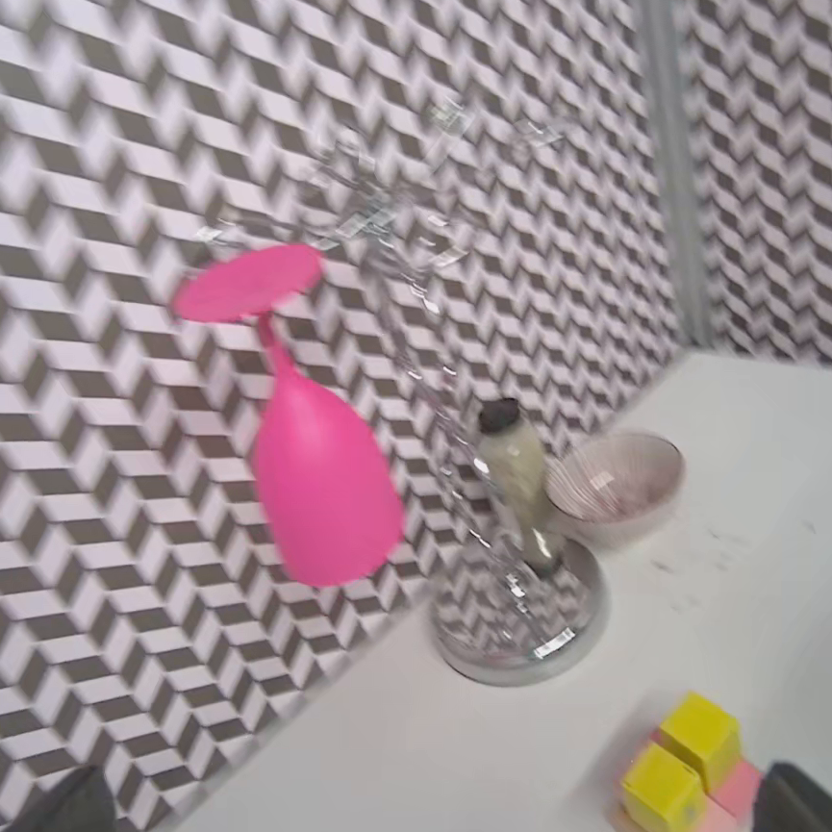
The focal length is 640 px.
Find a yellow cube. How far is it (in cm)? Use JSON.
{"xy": [662, 791], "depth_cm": 33.1}
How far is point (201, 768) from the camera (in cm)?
52.6
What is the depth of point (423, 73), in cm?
55.1
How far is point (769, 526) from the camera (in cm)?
52.3
